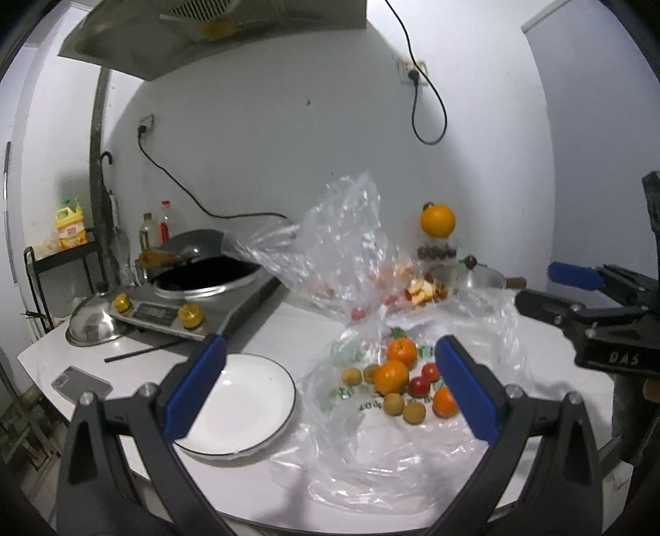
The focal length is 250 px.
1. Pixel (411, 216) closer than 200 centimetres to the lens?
yes
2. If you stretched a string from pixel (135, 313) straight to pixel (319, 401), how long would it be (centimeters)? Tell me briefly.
Around 38.8 centimetres, point to point.
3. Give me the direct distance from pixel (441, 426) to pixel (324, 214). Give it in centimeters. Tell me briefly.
Approximately 37.6 centimetres.
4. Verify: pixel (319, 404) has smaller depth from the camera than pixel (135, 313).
yes
